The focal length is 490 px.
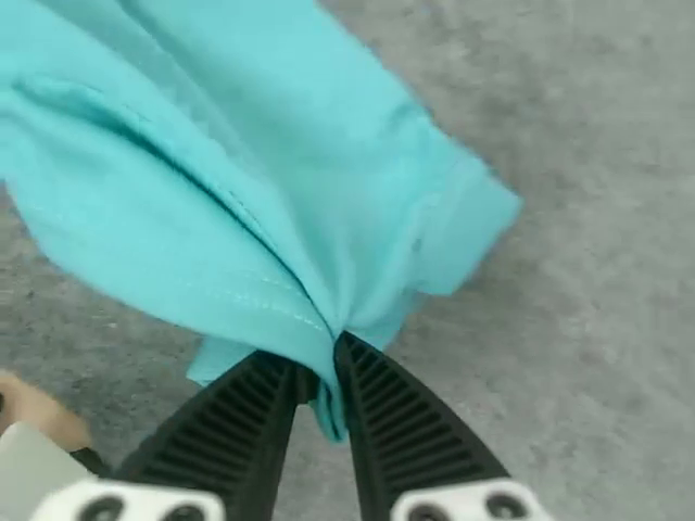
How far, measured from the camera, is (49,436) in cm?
21.7

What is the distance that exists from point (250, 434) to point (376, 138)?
14.8cm

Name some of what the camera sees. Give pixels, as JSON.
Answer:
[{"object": "teal shirt", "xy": [251, 185]}]

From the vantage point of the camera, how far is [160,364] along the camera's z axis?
0.22m

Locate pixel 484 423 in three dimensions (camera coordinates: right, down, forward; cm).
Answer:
(7.2, 9.3, 28.0)

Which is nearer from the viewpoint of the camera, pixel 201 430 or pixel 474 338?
pixel 201 430

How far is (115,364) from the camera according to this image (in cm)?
21.4

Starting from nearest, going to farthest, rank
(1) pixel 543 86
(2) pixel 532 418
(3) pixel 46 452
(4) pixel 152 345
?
(3) pixel 46 452 < (4) pixel 152 345 < (1) pixel 543 86 < (2) pixel 532 418

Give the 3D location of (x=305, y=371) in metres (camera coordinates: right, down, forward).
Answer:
(-0.013, 0.027, 0.120)

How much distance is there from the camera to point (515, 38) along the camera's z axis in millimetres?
237

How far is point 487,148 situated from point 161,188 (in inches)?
6.45

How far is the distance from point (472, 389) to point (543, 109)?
0.15 metres

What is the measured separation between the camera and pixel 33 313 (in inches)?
7.95

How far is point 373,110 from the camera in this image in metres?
0.21

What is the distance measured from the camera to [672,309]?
11.85 inches

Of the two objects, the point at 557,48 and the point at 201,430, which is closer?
the point at 201,430

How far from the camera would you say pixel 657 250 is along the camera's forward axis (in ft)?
0.95

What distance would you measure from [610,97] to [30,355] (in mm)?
302
